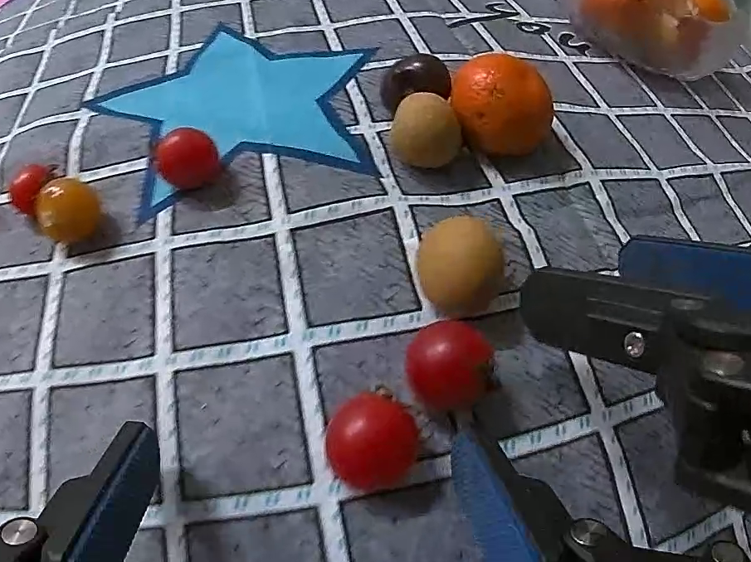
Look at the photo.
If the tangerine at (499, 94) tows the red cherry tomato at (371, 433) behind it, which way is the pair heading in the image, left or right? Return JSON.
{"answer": "right"}
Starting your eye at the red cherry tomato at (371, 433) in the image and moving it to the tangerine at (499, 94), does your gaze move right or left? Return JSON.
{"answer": "right"}
